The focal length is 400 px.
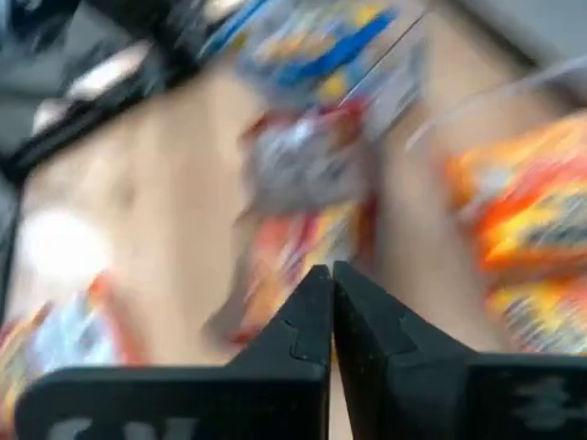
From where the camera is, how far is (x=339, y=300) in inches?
3.49

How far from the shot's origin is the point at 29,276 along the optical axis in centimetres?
57.5

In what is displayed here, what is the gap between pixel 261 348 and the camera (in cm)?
6.3

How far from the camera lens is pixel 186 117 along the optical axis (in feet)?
2.030

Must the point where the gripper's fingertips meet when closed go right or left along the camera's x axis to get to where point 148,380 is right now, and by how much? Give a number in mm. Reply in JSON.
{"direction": "left", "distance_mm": 22}

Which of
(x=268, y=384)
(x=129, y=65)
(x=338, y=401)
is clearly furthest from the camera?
(x=129, y=65)

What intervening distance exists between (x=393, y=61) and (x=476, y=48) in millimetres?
95

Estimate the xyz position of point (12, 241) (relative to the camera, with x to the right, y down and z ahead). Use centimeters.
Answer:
(-45.2, 3.4, 63.3)

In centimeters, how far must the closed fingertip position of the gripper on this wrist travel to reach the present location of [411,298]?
27.3

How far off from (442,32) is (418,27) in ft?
0.111

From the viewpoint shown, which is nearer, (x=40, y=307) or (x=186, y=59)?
(x=40, y=307)

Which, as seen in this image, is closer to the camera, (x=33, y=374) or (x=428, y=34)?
(x=33, y=374)

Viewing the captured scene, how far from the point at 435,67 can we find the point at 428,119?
77 millimetres

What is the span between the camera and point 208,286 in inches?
17.61

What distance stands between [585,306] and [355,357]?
0.267 m

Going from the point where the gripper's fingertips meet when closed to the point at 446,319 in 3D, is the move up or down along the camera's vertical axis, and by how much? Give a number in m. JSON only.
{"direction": "down", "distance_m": 0.067}

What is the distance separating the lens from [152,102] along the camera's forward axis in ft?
2.222

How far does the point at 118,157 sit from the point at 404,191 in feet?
1.510

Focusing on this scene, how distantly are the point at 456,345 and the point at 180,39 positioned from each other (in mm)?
672

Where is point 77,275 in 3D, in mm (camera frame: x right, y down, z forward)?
(-293, 75, 536)

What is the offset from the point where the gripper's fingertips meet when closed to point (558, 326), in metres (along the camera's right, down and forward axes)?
(0.168, 0.054, 0.158)

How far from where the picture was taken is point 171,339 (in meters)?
0.431

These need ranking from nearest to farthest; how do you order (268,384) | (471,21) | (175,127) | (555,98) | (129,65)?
(268,384)
(555,98)
(471,21)
(175,127)
(129,65)

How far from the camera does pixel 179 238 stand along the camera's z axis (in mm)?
500

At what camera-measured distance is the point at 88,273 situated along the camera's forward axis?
0.531 meters

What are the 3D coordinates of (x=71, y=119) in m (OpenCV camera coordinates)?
(-0.396, -0.180, 0.702)

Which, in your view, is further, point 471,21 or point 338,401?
point 471,21
